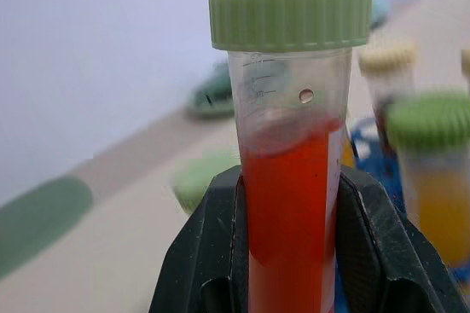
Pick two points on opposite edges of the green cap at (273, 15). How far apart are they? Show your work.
True span ≈ 3.3 cm
Opposite edges: (209, 18), (371, 12)
Span in the image = √((371 − 209)² + (18 − 12)²) = 162 px
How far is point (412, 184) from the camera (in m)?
0.14
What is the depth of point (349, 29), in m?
0.06
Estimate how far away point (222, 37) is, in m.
0.07
